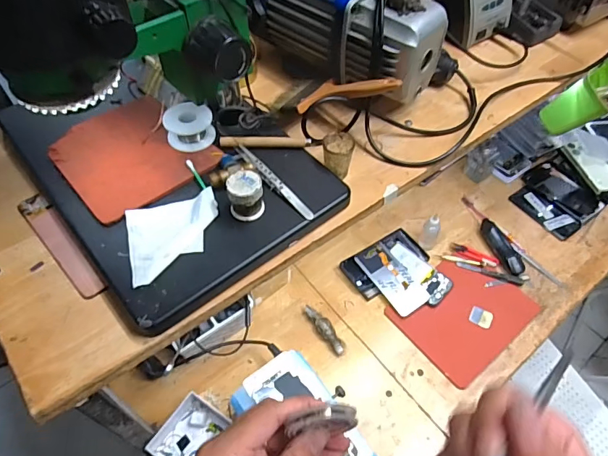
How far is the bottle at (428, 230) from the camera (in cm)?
92.1
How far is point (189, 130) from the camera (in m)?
0.488
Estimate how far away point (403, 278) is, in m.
0.896
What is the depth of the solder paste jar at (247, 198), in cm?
44.7
